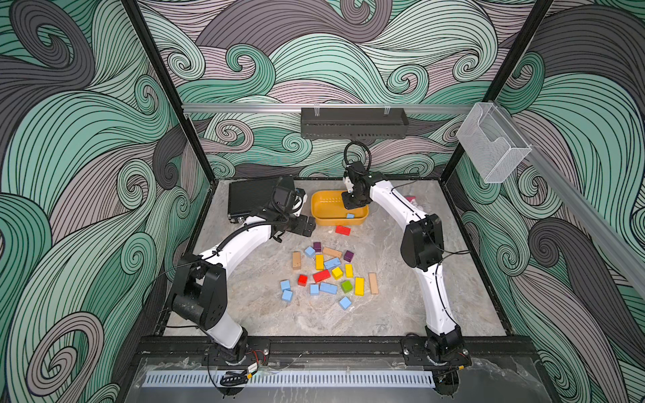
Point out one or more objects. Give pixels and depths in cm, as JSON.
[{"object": "blue cube", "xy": [287, 295], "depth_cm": 84.0}, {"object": "yellow block small upright", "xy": [349, 268], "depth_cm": 92.4}, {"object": "black base rail", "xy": [484, 351], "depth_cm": 76.3}, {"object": "yellow cube", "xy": [338, 273], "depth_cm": 89.6}, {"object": "red long block", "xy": [324, 274], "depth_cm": 91.1}, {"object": "blue cube", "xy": [345, 303], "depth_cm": 82.4}]
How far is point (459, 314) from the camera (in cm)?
82.4
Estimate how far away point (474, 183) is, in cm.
105.3
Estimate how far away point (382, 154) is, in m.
1.180
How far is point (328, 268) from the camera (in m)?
0.924
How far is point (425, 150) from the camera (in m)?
1.169
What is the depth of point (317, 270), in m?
0.924
